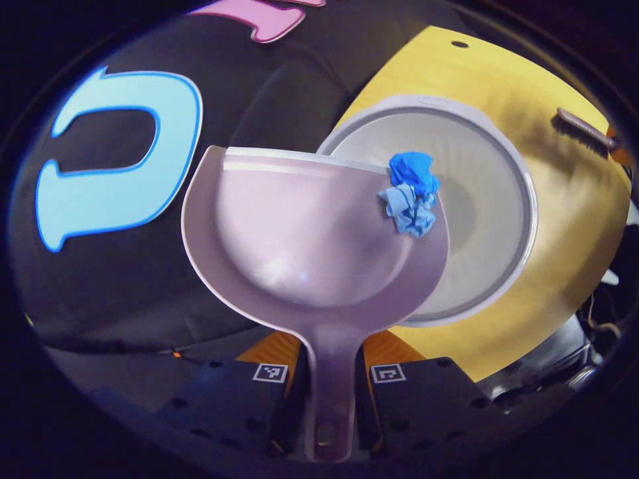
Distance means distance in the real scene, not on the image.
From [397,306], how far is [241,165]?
0.561ft

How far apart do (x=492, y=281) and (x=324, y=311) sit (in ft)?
0.515

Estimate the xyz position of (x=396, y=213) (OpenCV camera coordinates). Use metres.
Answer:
(0.059, -0.023, 0.155)

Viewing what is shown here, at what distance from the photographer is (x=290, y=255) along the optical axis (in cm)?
15.6

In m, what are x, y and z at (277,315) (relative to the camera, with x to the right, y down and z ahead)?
(-0.027, 0.055, 0.125)

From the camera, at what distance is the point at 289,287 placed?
0.489ft

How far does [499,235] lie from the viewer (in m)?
0.141

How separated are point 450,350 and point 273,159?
0.465 m

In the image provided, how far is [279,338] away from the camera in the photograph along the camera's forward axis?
0.363 ft

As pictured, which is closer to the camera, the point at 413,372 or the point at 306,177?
the point at 413,372

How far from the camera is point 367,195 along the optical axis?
6.54 inches

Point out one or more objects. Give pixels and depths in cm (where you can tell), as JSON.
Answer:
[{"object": "pale lilac dustpan", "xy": [303, 233], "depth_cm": 16.0}, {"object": "small broom", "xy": [582, 127]}, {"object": "white garbage bin", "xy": [489, 199], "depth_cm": 14.3}]

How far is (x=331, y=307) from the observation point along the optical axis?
145 mm

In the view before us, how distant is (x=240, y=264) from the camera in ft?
0.486

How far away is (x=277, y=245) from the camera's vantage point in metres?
0.157

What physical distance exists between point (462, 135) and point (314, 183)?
14.5cm

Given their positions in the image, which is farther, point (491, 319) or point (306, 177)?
point (491, 319)

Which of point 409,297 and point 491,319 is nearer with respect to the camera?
point 409,297
